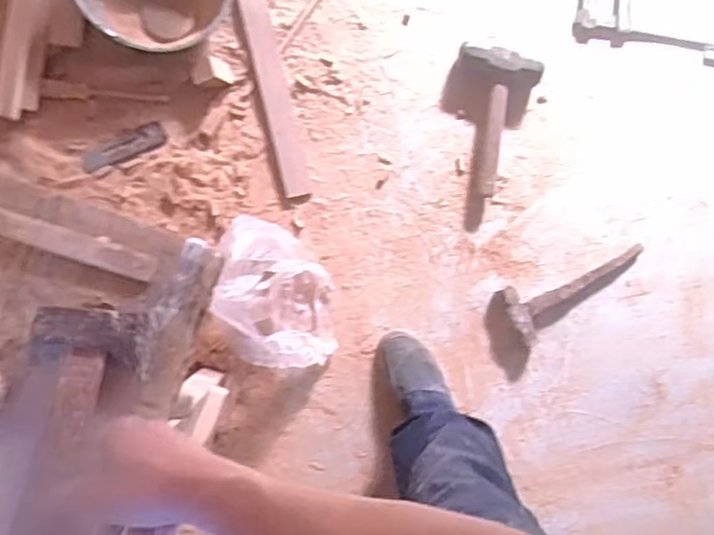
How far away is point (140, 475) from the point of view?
43.9 cm

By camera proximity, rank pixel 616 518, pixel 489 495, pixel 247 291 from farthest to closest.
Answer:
pixel 616 518, pixel 247 291, pixel 489 495

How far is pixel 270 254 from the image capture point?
1.238 metres

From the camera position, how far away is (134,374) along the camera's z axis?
22.97 inches

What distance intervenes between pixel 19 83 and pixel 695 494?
1.511 m

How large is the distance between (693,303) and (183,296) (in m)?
1.145

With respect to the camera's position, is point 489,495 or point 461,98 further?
point 461,98

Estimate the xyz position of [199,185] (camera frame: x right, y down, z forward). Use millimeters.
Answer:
(-287, -150, 1292)

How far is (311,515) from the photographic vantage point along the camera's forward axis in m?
0.392

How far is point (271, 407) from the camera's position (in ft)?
4.245

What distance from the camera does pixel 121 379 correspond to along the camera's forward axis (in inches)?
22.89

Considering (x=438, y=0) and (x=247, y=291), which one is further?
(x=438, y=0)

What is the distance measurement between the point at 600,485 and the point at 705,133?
78.7cm

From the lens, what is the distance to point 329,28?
4.427 feet

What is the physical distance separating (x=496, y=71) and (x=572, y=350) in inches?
22.73

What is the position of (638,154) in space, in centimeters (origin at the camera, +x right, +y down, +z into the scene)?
(59.5, -23.8, 140.2)

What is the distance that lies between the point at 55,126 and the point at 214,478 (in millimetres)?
1044

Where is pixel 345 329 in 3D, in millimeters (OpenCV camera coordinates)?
(-19, 121, 1318)

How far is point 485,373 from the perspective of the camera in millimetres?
1335

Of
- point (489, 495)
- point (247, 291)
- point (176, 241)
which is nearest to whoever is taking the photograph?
point (176, 241)

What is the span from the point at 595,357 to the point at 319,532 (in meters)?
1.098

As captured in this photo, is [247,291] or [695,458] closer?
[247,291]

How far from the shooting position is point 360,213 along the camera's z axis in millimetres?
1329
